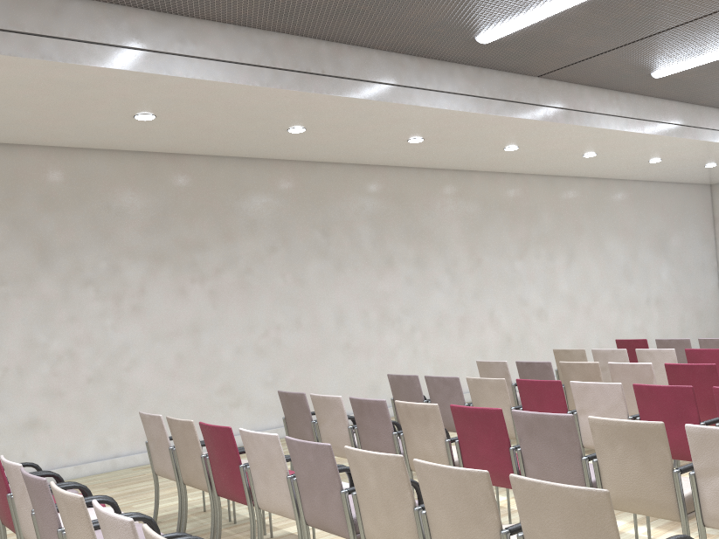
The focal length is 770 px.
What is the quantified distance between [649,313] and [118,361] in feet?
33.2

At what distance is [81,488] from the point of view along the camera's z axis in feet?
15.2

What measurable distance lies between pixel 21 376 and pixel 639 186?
37.3 feet

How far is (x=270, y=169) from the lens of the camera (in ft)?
32.4

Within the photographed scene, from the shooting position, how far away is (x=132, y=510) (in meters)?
6.50

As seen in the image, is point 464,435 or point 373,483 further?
point 464,435

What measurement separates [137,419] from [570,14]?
6090mm

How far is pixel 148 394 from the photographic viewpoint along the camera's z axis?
869 centimetres

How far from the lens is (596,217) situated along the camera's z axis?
13.8m

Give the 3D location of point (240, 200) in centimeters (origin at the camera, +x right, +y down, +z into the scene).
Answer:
(-146, -85, 959)

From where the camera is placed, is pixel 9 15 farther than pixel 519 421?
Yes

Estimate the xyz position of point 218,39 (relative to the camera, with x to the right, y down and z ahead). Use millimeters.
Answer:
(-1160, -1895, 6482)

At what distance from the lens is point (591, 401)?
5572mm

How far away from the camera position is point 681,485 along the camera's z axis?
3750 millimetres

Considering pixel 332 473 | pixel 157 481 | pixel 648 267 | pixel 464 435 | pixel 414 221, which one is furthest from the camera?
pixel 648 267

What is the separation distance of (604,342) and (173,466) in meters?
9.84

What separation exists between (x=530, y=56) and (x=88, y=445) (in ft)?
20.3

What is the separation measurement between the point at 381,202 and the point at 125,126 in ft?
13.7

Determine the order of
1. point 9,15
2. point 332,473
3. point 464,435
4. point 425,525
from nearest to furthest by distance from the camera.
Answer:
point 425,525 → point 332,473 → point 464,435 → point 9,15

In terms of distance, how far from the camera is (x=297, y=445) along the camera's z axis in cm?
410

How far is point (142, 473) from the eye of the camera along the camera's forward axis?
8086mm

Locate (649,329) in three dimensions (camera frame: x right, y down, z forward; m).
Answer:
(5.47, 1.14, 14.49)

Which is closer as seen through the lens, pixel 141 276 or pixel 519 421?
pixel 519 421
